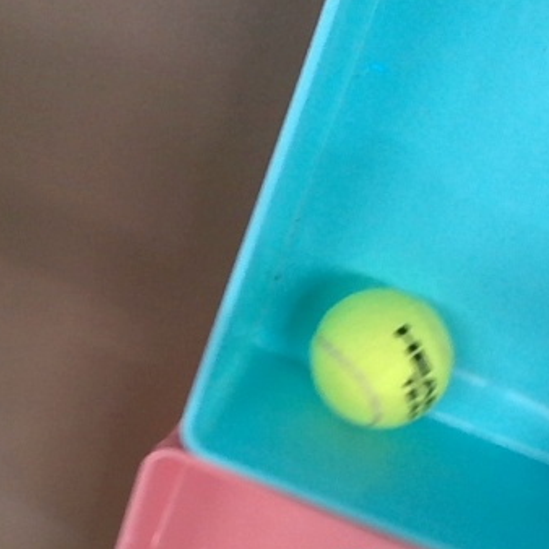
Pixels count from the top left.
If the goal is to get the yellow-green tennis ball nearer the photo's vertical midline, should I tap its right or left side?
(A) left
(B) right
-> B
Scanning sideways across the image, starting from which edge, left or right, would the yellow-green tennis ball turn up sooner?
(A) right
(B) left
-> A
